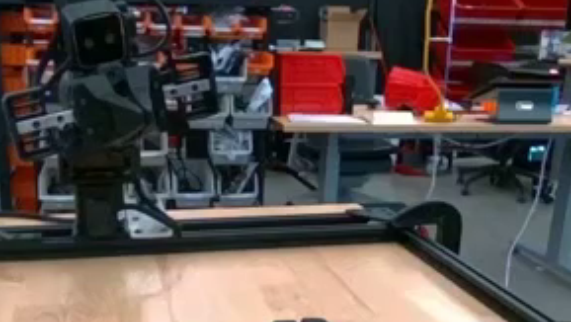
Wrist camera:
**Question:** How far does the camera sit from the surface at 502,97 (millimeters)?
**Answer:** 2572 mm

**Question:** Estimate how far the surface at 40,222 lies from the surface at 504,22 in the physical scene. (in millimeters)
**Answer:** 3950 mm

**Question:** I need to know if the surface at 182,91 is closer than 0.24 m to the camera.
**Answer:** nope

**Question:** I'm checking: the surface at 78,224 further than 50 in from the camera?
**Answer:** nope

